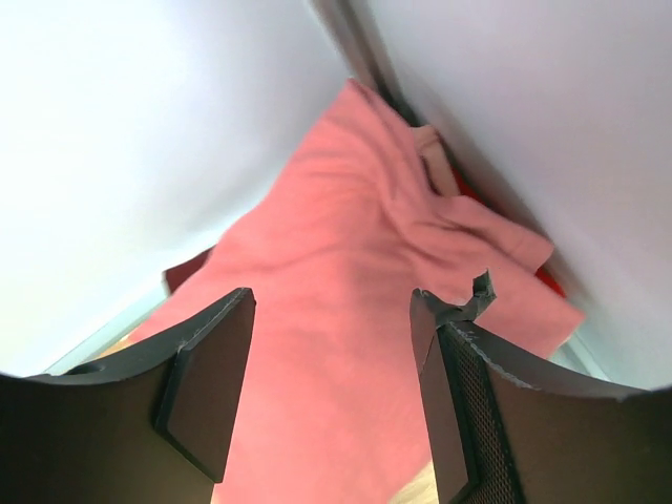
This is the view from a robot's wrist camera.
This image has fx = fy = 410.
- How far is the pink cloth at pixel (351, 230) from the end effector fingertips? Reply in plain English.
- Right now, the pink cloth is 5.3 inches from the gripper tips.
